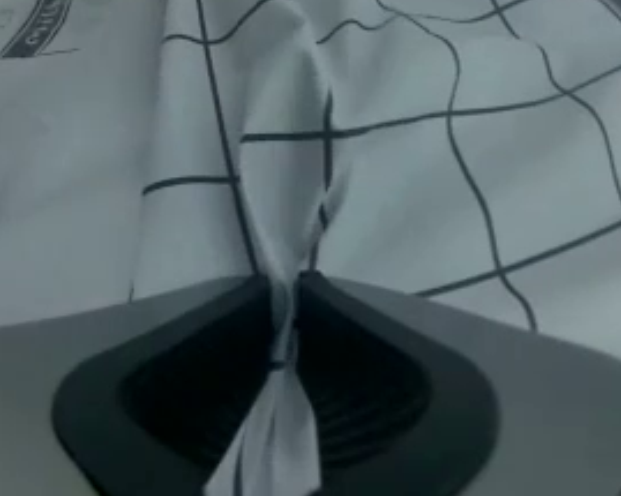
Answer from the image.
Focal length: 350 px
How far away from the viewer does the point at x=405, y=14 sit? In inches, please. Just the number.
6
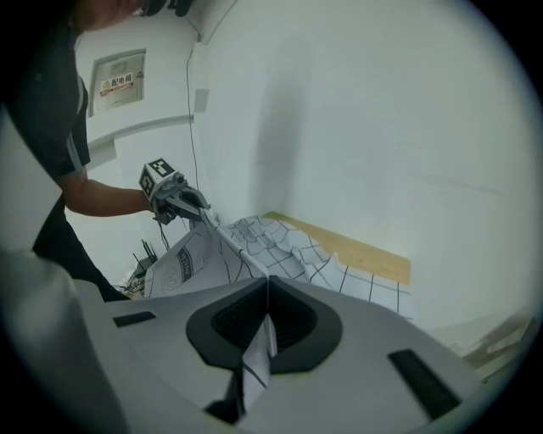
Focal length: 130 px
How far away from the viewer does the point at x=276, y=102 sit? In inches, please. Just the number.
16
